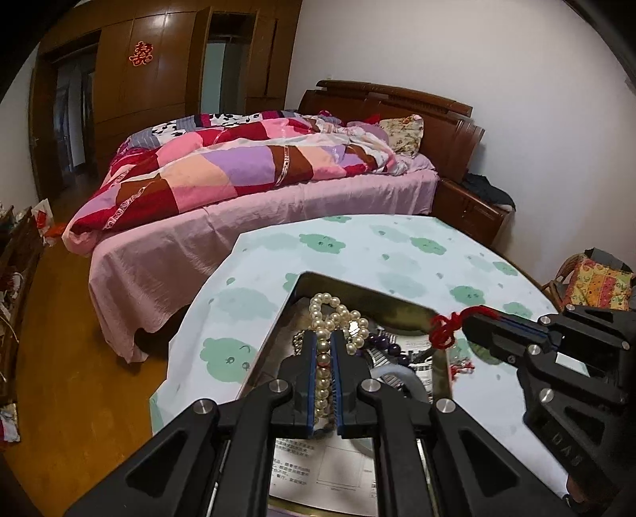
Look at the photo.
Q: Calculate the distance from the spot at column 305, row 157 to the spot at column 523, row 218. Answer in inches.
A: 64 inches
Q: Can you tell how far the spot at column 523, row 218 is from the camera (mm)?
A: 1317 millimeters
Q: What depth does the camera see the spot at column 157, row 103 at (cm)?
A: 181 centimeters
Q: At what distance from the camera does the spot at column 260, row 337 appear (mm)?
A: 214 millimeters
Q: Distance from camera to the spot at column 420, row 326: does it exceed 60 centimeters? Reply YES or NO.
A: NO
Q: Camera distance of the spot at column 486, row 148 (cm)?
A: 135 centimeters
